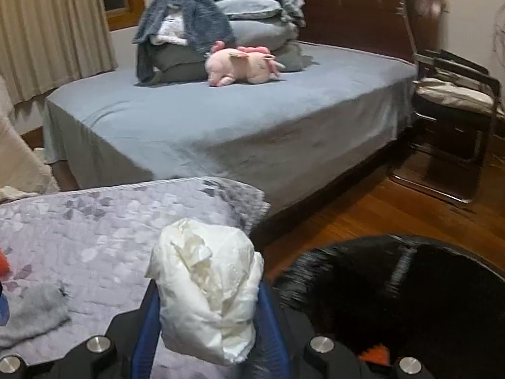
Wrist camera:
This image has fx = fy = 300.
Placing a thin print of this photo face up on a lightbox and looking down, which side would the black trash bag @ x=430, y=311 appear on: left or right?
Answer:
right
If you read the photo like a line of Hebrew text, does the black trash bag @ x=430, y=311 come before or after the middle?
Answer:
before
